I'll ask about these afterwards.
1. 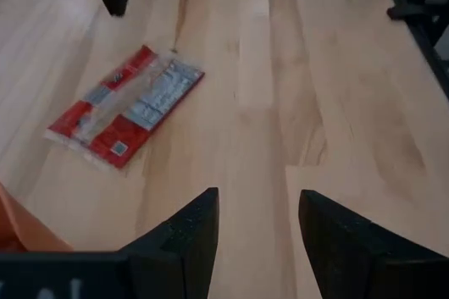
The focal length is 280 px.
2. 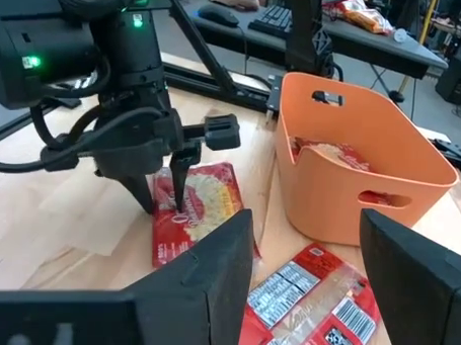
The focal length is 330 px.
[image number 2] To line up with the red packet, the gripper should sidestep right.
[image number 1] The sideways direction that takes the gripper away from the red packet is right.
